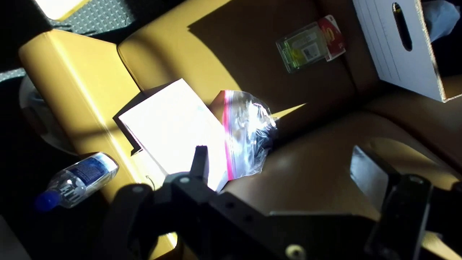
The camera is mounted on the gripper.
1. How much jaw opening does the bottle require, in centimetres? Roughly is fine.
I'd estimate 7 centimetres.
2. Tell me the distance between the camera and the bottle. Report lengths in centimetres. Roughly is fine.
It's about 49 centimetres away.
